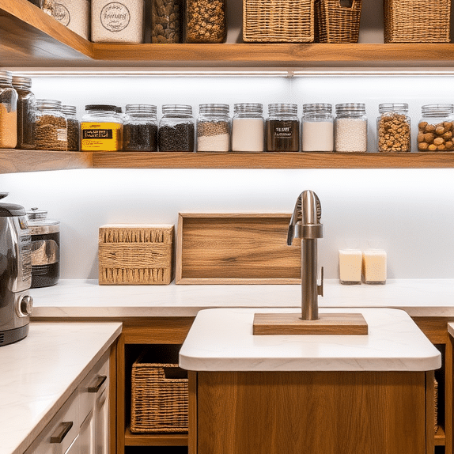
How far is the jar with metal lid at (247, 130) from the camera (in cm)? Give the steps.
Edges: (248, 102), (247, 151)
Physical span ≈ 19.2 cm
Apparent span = √((248 - 247)² + (151 - 102)²) = 49 px
Focal length ≈ 800 px
Distance from the camera = focal length · physical span / apparent span = 800 · 19.2 / 49 = 313.5 cm
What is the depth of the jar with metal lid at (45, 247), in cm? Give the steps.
Edges: (39, 208), (43, 287)
Physical span ≈ 31.3 cm
Apparent span = √((43 - 39)² + (287 - 208)²) = 79 px
Distance from the camera = focal length · physical span / apparent span = 800 · 31.3 / 79 = 317.0 cm
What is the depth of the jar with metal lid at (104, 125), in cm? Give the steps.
Edges: (101, 105), (101, 151)
Physical span ≈ 18.1 cm
Apparent span = 151 - 105 = 46 px
Distance from the camera = focal length · physical span / apparent span = 800 · 18.1 / 46 = 314.8 cm
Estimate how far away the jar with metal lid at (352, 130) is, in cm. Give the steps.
Edges: (350, 102), (350, 152)
Physical span ≈ 19.4 cm
Apparent span = 152 - 102 = 50 px
Distance from the camera = focal length · physical span / apparent span = 800 · 19.4 / 50 = 310.4 cm
